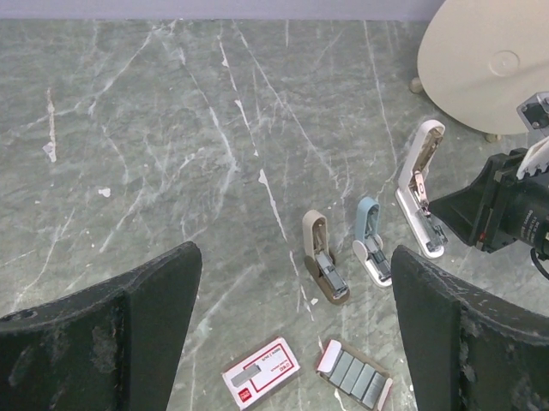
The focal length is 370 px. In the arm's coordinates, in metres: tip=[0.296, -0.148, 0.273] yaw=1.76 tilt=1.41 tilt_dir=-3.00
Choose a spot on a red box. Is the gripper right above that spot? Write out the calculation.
Red box: pixel (260, 377)
Spot straight below the gripper: (230, 348)
Offset right in the picture: about 0.028 m
Offset up in the picture: about -0.027 m
Picture right, in the arm's axes = (cos(yaw), sin(yaw)) = (cos(1.76), sin(1.76)) = (-0.188, 0.982)
Picture up, in the arm's axes = (-sin(yaw), cos(yaw)) = (-0.982, -0.188)
Move = offset right * picture right + offset up * picture up = 0.028 * (-0.188, 0.982) + (-0.027) * (-0.982, -0.188) = (0.021, 0.033) m
Goal = tip + move = (0.296, -0.148) + (0.021, 0.033) = (0.317, -0.115) m
Length of the move = sqrt(0.021^2 + 0.033^2) = 0.039 m
Lined up (within 0.02 m)? 0.039 >= 0.02, so no
